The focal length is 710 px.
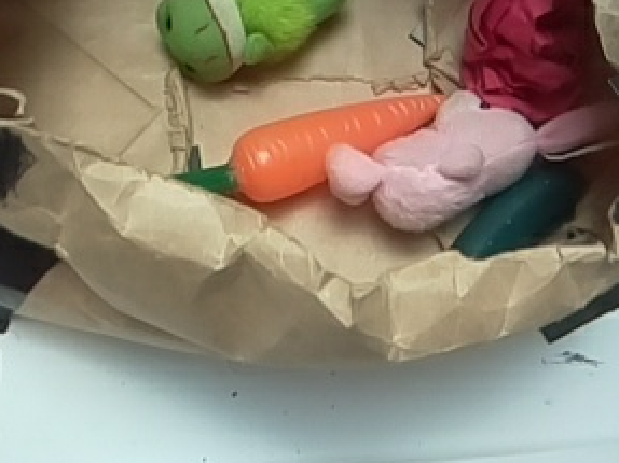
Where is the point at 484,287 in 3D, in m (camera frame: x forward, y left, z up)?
(0.236, -0.056, -0.018)

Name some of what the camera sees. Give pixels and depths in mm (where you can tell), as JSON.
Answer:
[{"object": "brown paper basket", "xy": [214, 283]}, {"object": "green animal", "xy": [251, 9], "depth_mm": 342}, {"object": "dark cucumber", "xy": [518, 209], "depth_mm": 319}, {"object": "carrot", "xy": [320, 145], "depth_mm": 326}, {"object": "white worktop", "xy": [279, 433]}, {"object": "pink bunny", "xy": [441, 169], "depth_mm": 314}]

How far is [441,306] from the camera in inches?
9.17

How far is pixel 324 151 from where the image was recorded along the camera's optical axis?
0.326 metres

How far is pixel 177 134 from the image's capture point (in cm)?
34.5

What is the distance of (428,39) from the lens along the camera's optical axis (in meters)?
0.364

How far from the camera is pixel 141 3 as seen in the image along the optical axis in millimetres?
359

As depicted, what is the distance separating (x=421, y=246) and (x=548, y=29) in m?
0.103

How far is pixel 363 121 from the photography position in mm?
332

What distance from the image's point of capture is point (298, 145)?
1.063 ft

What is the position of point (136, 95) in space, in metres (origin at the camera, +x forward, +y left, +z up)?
(0.348, 0.082, 0.066)

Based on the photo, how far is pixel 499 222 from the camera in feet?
1.049
